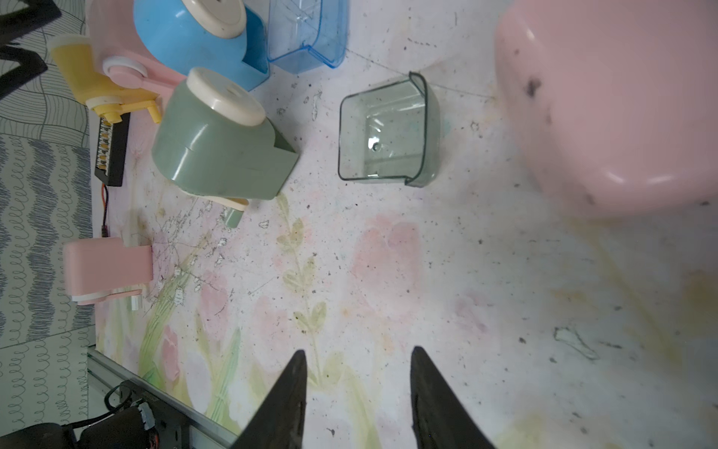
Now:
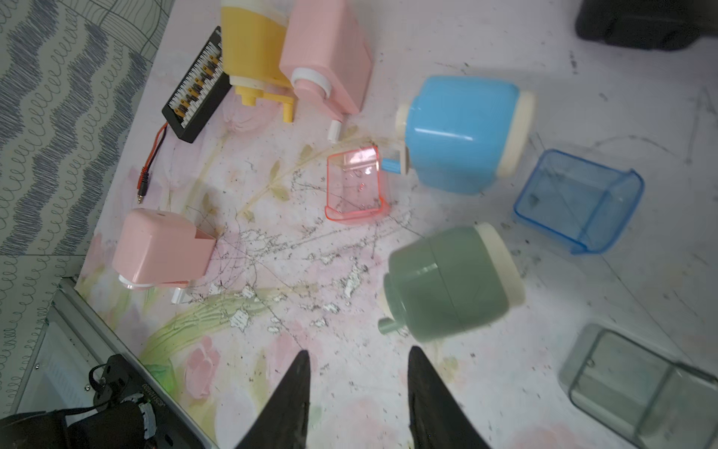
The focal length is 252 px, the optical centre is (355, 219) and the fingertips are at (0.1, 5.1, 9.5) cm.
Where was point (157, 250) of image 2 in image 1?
[86, 263]
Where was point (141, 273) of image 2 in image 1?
[79, 286]
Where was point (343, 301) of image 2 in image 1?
[226, 231]
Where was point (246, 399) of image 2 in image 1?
[198, 357]
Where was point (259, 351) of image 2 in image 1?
[195, 312]
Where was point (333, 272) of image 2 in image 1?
[214, 213]
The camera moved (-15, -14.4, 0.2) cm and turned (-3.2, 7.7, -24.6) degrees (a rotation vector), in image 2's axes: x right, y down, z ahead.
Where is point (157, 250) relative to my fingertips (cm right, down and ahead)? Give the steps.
Match in image 1: (86, 263)
Lens distortion: small
With the camera's turn undone = (86, 263) rotated by (3.2, -7.7, 24.6) degrees = (10, 111)
Parallax in x = 10 - 157 = -147 px
Pixels from centre = 10 - 355 = -345 px
Depth = (focal length * move right - pixels from centre * move ahead) / parallax = (252 * (-15) - (-345) * 0.2) / (-147) = (-3780 - (-69)) / (-147) = -3711 / (-147) = 25.2 cm
Right of the camera ~ -19.9 cm
Down from the camera ~ 2.8 cm
From the fingertips = (right, down, depth) - fingertips = (-19.9, 2.8, 25.2) - (0.1, 5.1, 9.5) = (-20.0, -2.3, 15.7) cm
Would closing now pinch that exact spot? no
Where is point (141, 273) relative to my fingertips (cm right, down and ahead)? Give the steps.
Match in image 1: (79, 286)
Lens distortion: small
With the camera's turn undone = (79, 286) rotated by (3.2, -7.7, 24.6) degrees = (-9, 132)
Parallax in x = -9 - 141 = -150 px
Pixels from centre = -9 - 355 = -364 px
Depth = (focal length * move right - pixels from centre * move ahead) / parallax = (252 * (-15) - (-364) * 0.2) / (-150) = (-3780 - (-72.8)) / (-150) = -3707.2 / (-150) = 24.7 cm
Right of the camera ~ -21.1 cm
Down from the camera ~ 5.0 cm
From the fingertips = (right, down, depth) - fingertips = (-21.1, 5.0, 24.7) - (0.1, 5.1, 9.5) = (-21.2, -0.1, 15.2) cm
Would closing now pinch that exact spot? no
